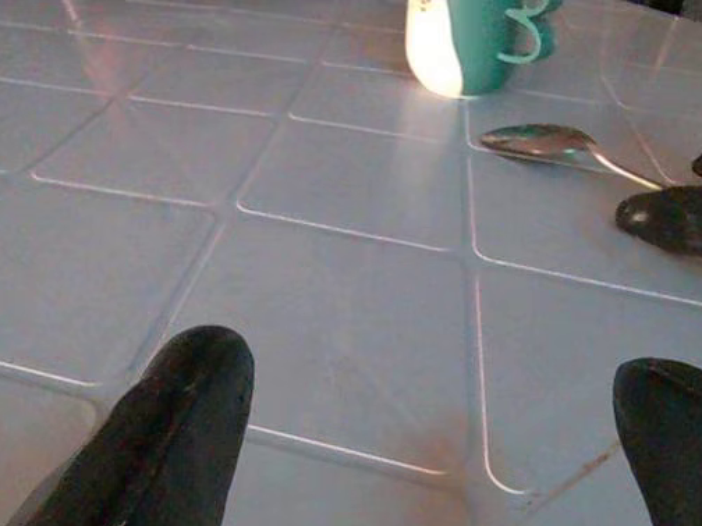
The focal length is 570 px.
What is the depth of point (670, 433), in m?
0.083
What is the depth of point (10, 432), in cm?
15.3
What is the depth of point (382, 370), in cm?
17.9
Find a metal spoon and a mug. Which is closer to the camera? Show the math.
Metal spoon: pixel (536, 142), depth ≈ 30.0 cm
Mug: pixel (463, 49), depth ≈ 33.8 cm
Compare the depths: 30.0 < 33.8
Answer: metal spoon
